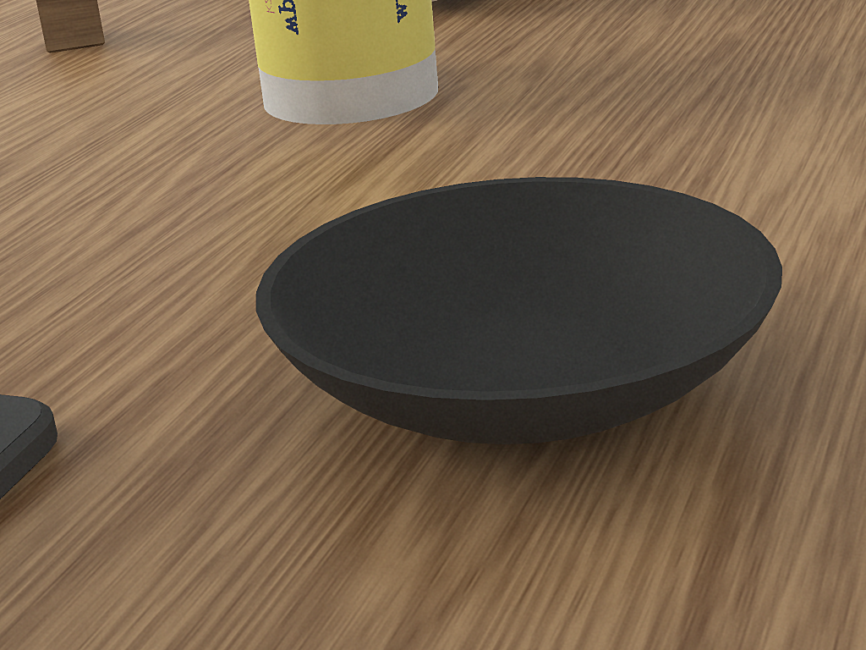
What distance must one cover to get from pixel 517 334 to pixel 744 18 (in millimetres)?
281

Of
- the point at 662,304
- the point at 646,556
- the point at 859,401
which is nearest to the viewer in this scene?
the point at 646,556

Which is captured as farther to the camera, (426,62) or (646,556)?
(426,62)

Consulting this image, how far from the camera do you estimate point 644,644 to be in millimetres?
222

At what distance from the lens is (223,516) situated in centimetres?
26.4

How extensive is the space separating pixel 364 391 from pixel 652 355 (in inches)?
2.91

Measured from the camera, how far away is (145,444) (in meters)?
0.290

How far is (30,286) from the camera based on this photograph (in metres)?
0.368

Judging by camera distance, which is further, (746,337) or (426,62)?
(426,62)

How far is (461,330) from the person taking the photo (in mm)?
316

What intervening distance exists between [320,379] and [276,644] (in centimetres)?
5.3

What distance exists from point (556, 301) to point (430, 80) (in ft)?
0.585

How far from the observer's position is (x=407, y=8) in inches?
18.18

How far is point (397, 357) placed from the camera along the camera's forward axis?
1.007 ft

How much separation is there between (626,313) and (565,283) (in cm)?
1.9

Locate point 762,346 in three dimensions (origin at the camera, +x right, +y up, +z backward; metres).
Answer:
(0.071, -0.005, -0.306)

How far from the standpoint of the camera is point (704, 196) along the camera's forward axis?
386 millimetres

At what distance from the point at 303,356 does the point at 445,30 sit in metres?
0.326

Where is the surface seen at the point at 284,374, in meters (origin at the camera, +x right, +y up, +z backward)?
(-0.033, -0.011, -0.313)

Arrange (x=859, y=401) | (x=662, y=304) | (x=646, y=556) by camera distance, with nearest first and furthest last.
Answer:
1. (x=646, y=556)
2. (x=859, y=401)
3. (x=662, y=304)

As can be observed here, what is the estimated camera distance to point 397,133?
455 millimetres

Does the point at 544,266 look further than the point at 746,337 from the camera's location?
Yes

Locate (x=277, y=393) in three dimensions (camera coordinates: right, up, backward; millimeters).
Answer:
(-34, -15, -305)
